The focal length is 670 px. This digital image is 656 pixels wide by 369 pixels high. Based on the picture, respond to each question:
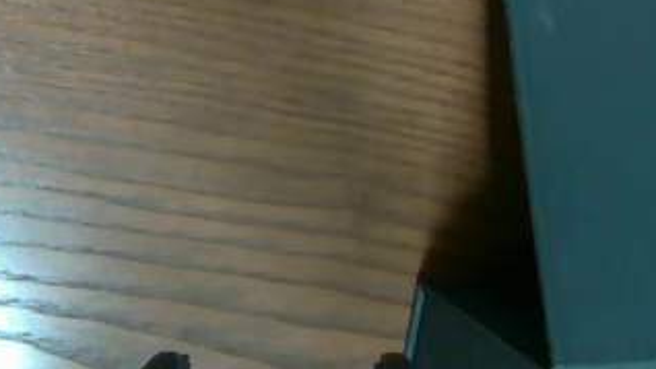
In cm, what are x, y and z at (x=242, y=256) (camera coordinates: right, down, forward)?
(-3.3, 2.7, 25.2)

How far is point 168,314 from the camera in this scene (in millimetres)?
246

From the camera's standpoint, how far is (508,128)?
11.13 inches

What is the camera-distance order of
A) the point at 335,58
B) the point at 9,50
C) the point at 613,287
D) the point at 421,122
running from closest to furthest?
the point at 9,50 < the point at 613,287 < the point at 335,58 < the point at 421,122

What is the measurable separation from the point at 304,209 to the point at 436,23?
0.286 ft

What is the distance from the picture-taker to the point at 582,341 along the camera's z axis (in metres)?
0.215

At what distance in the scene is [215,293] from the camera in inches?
9.89

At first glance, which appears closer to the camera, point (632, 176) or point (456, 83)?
point (632, 176)

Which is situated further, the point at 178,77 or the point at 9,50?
the point at 178,77

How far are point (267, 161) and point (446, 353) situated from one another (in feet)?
0.334

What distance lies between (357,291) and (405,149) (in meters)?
0.060

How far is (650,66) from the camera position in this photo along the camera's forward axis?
10.21 inches

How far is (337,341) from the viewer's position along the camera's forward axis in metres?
0.277

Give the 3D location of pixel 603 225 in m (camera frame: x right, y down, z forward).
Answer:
(0.091, 0.013, 0.231)

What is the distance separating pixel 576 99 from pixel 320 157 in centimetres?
9.3

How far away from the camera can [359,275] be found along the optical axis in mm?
273

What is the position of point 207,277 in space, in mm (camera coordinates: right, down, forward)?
(-45, 34, 248)

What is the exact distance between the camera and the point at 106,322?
238mm

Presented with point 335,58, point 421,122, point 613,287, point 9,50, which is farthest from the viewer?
point 421,122

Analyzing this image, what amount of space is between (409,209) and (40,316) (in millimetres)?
145

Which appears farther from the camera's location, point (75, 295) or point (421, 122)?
point (421, 122)

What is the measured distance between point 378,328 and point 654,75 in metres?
0.146

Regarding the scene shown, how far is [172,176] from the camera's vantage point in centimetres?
23.4
